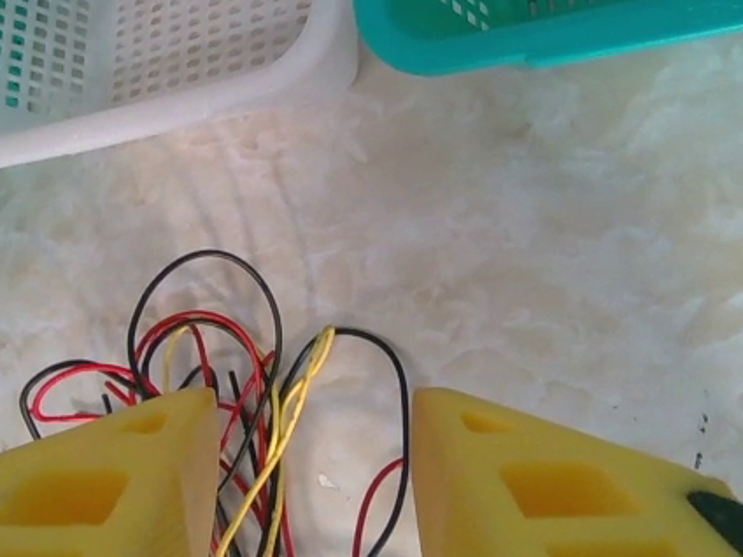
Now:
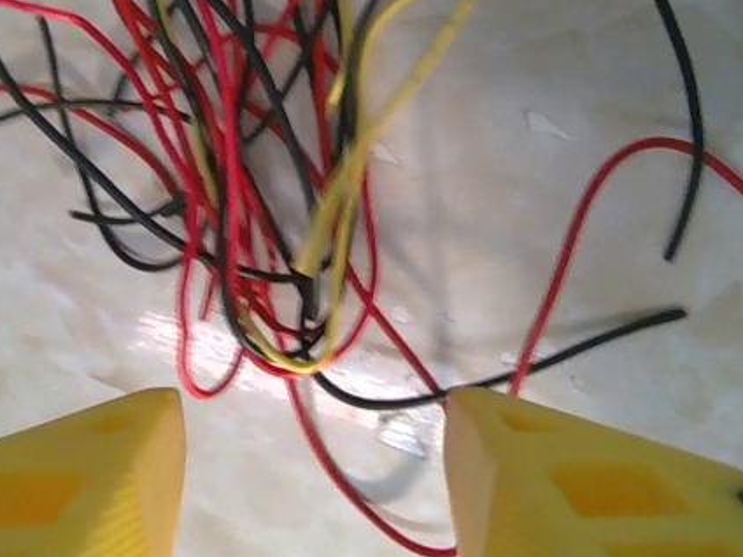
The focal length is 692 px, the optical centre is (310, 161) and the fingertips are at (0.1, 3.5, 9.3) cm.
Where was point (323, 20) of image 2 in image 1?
[262, 404]
